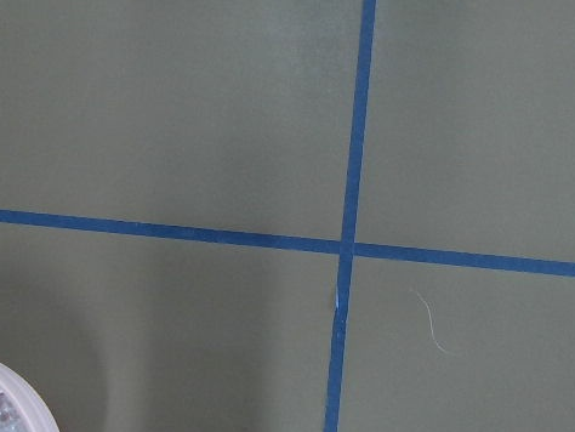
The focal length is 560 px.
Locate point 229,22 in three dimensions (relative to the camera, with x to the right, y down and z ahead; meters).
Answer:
(-0.046, -0.154, 0.452)

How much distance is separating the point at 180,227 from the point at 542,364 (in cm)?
28.3

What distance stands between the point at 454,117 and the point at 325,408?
0.237 meters

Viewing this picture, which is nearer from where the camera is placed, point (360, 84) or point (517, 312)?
point (517, 312)

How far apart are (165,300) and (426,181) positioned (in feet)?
0.709

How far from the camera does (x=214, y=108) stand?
44.2 cm

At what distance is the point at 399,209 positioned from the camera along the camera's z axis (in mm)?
424

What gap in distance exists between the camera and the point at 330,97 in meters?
0.439

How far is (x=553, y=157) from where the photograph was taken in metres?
0.424

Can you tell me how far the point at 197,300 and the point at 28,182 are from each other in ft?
0.545

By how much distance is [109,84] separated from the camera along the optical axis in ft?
1.474

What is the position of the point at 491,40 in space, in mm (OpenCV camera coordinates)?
(155, -133, 439)

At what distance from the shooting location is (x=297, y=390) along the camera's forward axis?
40.8 centimetres

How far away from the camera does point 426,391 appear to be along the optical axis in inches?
15.90

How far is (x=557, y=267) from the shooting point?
1.353ft

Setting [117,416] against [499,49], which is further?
[499,49]

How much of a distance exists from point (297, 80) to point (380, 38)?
0.234 ft

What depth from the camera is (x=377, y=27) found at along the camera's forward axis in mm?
445

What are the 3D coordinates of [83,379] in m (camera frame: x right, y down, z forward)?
(-0.155, 0.124, 0.415)

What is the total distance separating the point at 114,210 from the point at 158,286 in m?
0.070
